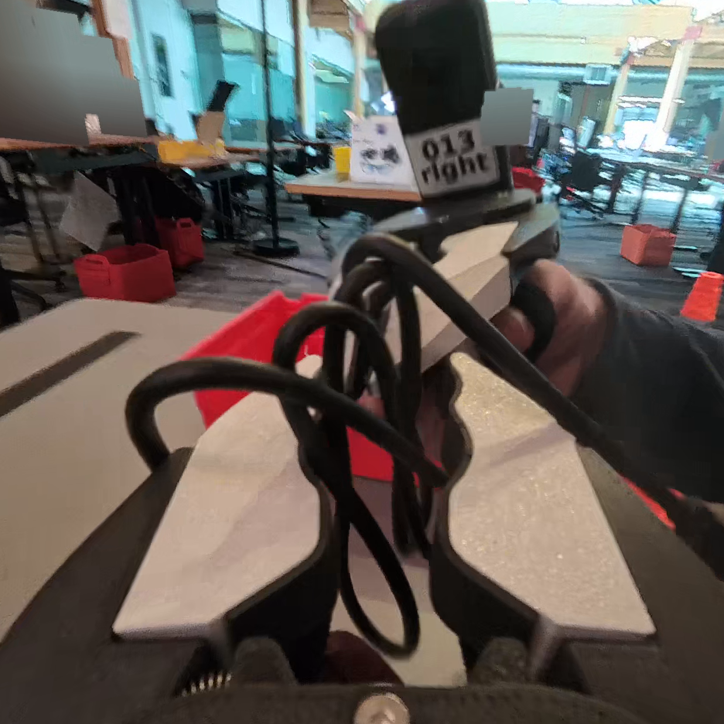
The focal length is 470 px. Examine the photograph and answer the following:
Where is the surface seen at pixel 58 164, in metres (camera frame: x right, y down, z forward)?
(-1.311, -0.845, 2.203)

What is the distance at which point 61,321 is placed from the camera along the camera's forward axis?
771 millimetres

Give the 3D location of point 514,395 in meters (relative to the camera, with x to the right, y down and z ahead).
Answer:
(0.035, 0.008, 0.104)

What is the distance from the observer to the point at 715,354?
290mm

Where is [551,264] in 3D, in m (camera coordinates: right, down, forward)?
(0.085, -0.043, 0.210)

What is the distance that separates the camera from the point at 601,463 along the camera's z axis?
0.084 metres

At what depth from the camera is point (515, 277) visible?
153 mm

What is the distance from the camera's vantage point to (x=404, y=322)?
111mm

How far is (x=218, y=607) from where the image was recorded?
6.3 centimetres

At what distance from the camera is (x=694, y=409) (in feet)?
0.948

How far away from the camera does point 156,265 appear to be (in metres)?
2.848

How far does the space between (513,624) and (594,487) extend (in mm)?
31

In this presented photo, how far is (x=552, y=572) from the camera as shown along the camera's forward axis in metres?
0.065
